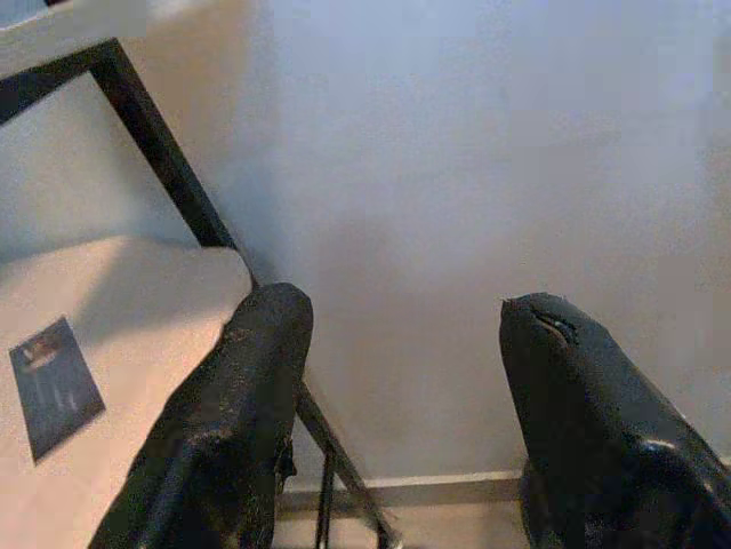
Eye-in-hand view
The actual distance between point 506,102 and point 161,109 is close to 25.8 centimetres.
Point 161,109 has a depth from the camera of 34.9 centimetres.
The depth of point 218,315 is 31.9 centimetres.
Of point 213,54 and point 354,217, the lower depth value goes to point 213,54.
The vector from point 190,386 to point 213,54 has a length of 31.8 centimetres.
